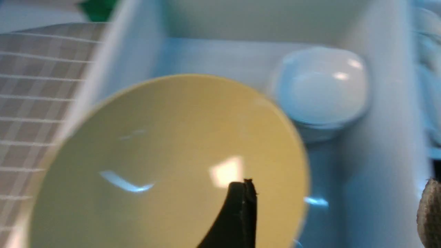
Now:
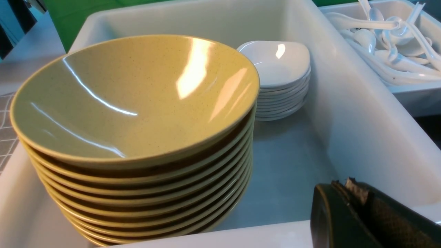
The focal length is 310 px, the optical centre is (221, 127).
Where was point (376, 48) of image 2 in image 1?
out of view
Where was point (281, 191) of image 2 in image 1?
[320, 235]
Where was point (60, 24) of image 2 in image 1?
out of view
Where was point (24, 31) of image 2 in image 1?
out of view
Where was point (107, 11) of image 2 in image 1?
out of view
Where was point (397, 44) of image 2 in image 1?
out of view
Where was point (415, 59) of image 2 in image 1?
out of view
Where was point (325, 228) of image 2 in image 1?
on the gripper
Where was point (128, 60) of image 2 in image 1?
[196, 104]
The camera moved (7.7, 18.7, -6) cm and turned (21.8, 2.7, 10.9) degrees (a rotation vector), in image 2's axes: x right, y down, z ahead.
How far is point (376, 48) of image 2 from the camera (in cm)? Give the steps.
Match in image 1: out of view, so can't triangulate
Estimated depth ≈ 53.5 cm
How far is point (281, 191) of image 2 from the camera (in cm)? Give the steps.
Match in image 1: (320, 235)
Lens distortion: small
Without the rotation = (320, 235) rotated by (-21.8, -2.7, -10.9) degrees = (360, 365)
Disparity in y = 365 - 191 = 174 px
Pixels from centre = 365 - 127 = 238 px
Depth = (focal length · move down - pixels from centre · move ahead) / disparity = (310 · 18.7 - 238 · (-6)) / 174 = (5797 - (-1428)) / 174 = 7225 / 174 = 41.5 cm
